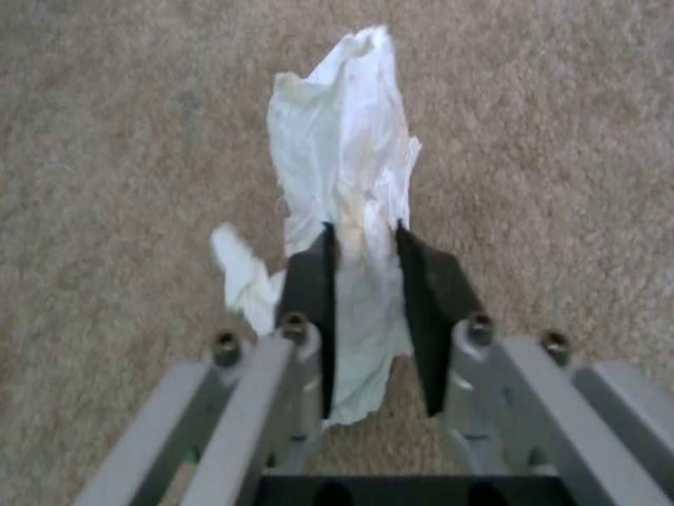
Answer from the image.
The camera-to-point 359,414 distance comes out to 12cm.
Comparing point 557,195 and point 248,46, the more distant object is point 248,46.
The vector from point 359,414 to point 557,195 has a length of 10cm.
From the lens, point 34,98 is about 20cm away.
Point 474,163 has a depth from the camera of 15cm.
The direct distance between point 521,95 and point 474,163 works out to 4cm.
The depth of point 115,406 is 14cm.
